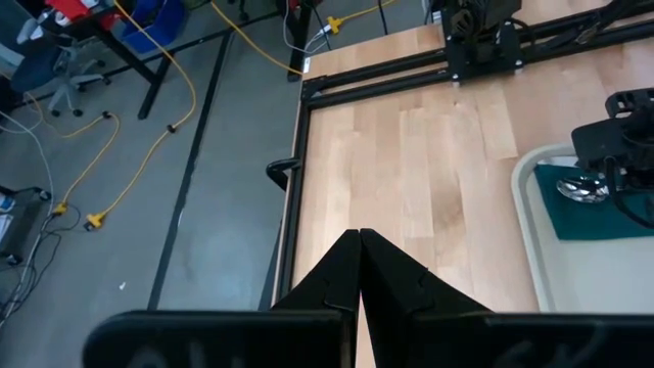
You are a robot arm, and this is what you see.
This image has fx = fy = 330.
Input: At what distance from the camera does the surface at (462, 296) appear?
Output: 6.4 cm
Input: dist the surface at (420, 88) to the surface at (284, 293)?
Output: 47.3 cm
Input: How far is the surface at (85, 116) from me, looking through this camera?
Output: 295.5 cm
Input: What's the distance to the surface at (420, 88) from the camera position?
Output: 66.5 cm
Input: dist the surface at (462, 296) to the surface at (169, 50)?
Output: 350.7 cm
